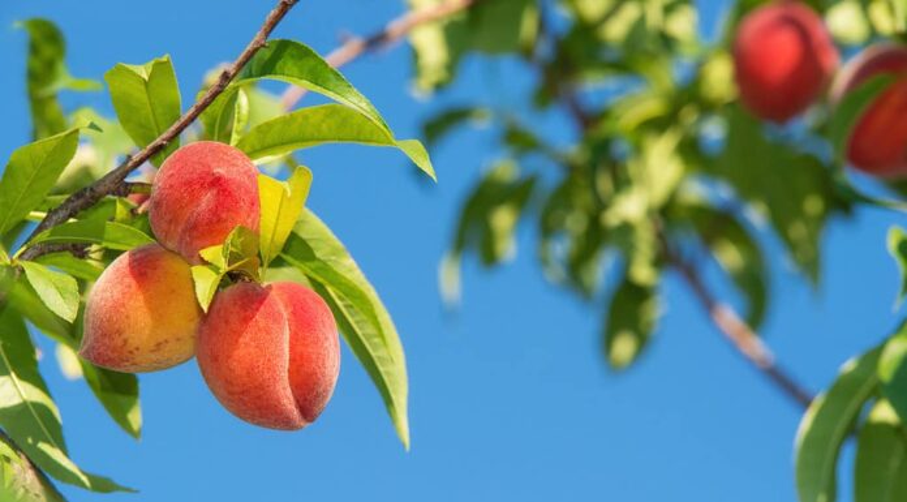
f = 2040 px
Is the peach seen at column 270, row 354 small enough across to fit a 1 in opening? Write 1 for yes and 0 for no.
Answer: 0
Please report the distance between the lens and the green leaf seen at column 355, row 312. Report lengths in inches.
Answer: 35.5
